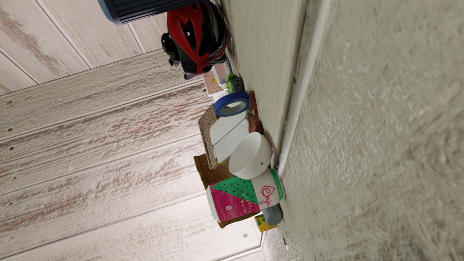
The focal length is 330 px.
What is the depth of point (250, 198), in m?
0.712
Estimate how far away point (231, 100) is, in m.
0.779
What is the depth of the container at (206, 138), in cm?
109.1
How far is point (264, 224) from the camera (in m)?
1.109
